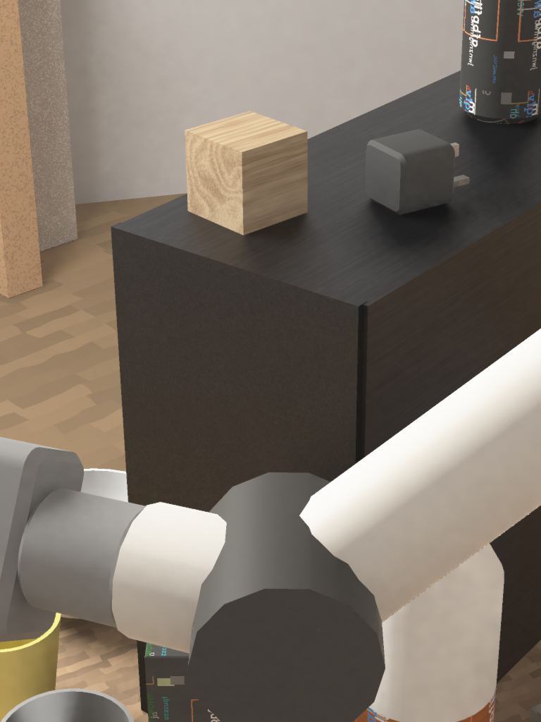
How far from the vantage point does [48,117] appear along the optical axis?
331.0 cm

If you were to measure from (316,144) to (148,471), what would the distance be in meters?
0.26

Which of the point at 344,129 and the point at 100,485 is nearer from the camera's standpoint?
the point at 344,129

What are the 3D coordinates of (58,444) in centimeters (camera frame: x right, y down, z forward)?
(-37.0, 14.6, 268.5)

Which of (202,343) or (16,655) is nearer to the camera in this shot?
(202,343)

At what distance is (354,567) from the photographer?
64.2 centimetres

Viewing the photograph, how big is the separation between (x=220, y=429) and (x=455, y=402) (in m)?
0.32

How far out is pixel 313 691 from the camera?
63.7 cm

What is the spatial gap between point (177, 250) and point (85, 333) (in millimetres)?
2165

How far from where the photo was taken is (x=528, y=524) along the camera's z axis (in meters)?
1.12

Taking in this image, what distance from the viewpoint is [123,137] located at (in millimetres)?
3629

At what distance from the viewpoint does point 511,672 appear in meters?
1.17

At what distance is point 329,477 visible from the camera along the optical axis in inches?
36.09

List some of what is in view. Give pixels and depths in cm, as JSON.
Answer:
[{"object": "block", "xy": [246, 171], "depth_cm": 92.5}]

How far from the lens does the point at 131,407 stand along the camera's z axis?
100.9 cm

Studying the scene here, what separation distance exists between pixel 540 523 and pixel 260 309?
1.140 ft

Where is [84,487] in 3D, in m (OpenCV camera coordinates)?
(-0.159, 0.108, 1.310)

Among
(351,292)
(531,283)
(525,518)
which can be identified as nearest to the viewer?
(351,292)
